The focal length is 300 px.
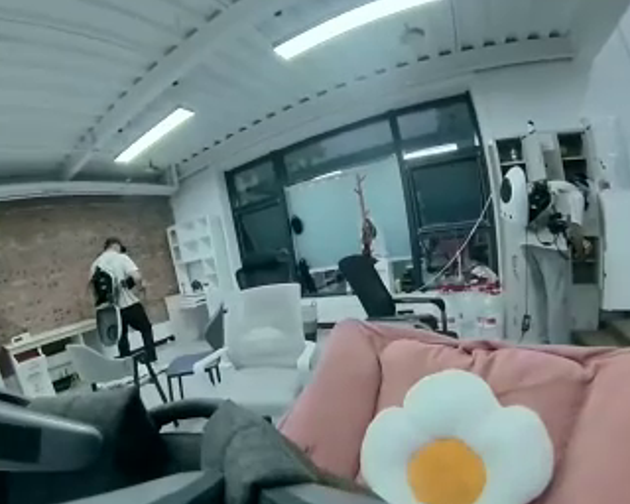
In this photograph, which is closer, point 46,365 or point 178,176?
point 46,365

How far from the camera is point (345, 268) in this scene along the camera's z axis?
1738mm

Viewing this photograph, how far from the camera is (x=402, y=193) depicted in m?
3.917

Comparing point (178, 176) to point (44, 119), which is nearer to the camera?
point (44, 119)

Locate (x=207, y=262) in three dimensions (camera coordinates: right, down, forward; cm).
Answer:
(-167.1, 13.0, 450.0)

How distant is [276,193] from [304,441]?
168.46 inches

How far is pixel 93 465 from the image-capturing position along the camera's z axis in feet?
0.326

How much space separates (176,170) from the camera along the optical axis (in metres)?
4.766

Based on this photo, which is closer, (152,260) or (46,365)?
(46,365)

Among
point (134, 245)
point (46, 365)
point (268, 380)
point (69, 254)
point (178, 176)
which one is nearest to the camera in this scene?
point (268, 380)

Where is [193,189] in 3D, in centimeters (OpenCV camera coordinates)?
(-196.3, -110.6, 476.6)

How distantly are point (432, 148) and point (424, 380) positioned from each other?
12.460 ft

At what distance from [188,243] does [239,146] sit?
5.653 feet

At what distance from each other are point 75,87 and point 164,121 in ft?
2.900

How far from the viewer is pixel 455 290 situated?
328.0 centimetres

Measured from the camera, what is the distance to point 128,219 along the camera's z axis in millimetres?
4186

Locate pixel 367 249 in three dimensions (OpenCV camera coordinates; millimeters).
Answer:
(532, -35, 3148)

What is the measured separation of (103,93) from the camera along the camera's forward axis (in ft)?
7.656

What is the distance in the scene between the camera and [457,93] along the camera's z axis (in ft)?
11.538

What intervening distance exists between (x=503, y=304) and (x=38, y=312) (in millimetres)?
5271

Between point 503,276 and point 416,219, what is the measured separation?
1.236m

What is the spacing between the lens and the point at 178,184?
480.3cm

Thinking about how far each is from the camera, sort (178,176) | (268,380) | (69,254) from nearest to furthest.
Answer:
(268,380)
(69,254)
(178,176)
